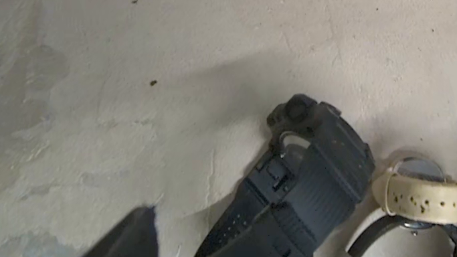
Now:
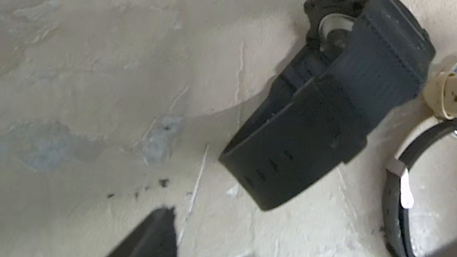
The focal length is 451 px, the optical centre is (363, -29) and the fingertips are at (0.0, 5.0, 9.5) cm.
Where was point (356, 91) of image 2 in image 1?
[306, 212]
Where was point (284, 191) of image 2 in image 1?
out of view
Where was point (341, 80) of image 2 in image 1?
[293, 204]
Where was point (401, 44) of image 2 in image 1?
[345, 166]
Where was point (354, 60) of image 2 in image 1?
[305, 185]
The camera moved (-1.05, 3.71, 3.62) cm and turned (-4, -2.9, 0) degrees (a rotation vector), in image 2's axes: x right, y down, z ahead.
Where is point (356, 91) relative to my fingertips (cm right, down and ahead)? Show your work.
In image 1: (306, 212)
Lens distortion: small, but non-square pixels can throw off triangulation
Estimated depth ≈ 12.8 cm
Right of the camera ≈ -0.2 cm
Down from the camera ≈ 3.2 cm
From the fingertips = (right, down, depth) − fingertips = (-0.2, 3.2, 12.8) − (0.0, 5.0, 9.5) = (-0.2, -1.8, 3.3) cm
Would closing now pinch that exact spot? no
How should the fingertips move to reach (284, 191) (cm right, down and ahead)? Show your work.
In image 1: out of view, so can't triangulate
Estimated depth ≈ 13.3 cm
Right of the camera ≈ -2.3 cm
Down from the camera ≈ 6.1 cm
From the fingertips = (right, down, depth) − fingertips = (-2.3, 6.1, 13.3) − (0.0, 5.0, 9.5) = (-2.3, 1.1, 3.8) cm
Would closing now pinch that exact spot? no
